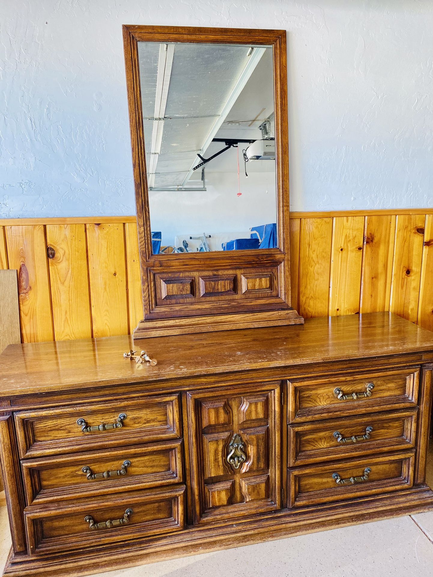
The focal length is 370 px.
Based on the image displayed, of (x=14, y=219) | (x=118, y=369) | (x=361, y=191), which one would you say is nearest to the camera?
(x=118, y=369)

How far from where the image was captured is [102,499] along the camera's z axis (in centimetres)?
132

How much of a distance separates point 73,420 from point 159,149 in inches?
43.2

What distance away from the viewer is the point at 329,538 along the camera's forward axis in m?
1.44

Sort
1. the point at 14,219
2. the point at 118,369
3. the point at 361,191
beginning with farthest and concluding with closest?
the point at 361,191, the point at 14,219, the point at 118,369

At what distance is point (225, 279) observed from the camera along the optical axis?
167 centimetres

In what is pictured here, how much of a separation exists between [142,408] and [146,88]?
125cm

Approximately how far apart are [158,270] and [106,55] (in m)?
0.90

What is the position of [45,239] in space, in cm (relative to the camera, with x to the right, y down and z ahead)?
(-73, -21, 160)

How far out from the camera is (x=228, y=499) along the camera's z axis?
1.42 metres

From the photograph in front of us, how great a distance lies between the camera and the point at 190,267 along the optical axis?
1644 mm

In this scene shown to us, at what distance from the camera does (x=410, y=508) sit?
5.05ft

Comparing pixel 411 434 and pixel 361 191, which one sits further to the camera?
pixel 361 191

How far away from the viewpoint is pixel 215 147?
159 cm

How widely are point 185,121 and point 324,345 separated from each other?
1.08 m

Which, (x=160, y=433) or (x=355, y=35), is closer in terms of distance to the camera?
(x=160, y=433)

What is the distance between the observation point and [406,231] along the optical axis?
190 cm

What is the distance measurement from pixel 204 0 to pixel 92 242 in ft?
3.67

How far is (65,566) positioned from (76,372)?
68 cm

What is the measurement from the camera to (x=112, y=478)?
133cm

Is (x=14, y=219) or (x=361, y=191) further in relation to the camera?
(x=361, y=191)

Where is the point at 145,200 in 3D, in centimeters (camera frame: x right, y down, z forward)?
(-30, -37, 156)

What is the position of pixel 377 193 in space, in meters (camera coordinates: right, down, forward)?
(0.80, -0.47, 1.85)
